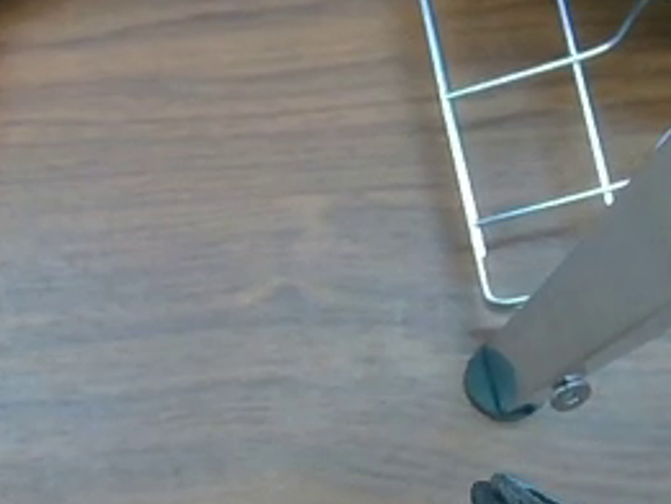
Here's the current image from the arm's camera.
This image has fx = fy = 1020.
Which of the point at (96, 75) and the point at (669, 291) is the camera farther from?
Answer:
the point at (96, 75)
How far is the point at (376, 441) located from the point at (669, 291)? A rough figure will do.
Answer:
6 inches
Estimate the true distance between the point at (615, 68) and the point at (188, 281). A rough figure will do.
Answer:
6 inches
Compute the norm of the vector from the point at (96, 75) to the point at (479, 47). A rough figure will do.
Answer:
5 inches
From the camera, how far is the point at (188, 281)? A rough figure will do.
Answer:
12 inches
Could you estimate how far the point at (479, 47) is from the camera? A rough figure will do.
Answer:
13 inches
